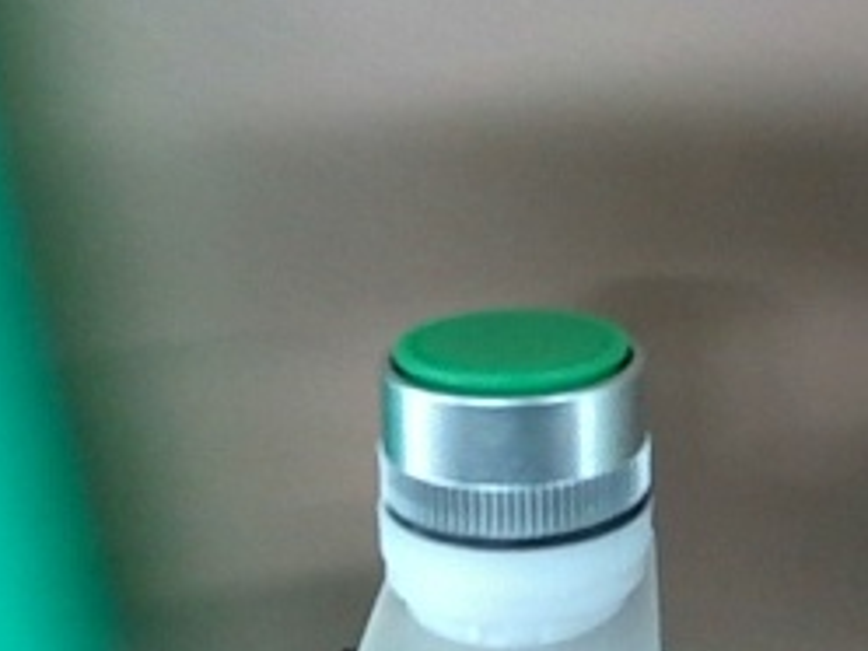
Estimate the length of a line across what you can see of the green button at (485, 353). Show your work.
Actual size ~ 2.4 cm
Endpoints: (393, 353), (631, 353)
Size in the image = 631 - 393 = 238 px
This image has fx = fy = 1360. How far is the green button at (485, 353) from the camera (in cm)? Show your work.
Depth = focal length * actual size / size in the image = 1360 * 2.4 / 238 = 13.7 cm
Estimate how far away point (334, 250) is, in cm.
18.6
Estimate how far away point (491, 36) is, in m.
0.18
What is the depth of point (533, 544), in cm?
12.7
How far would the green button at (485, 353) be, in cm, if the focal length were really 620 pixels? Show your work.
Depth = focal length * actual size / size in the image = 620 * 2.4 / 238 = 6.3 cm
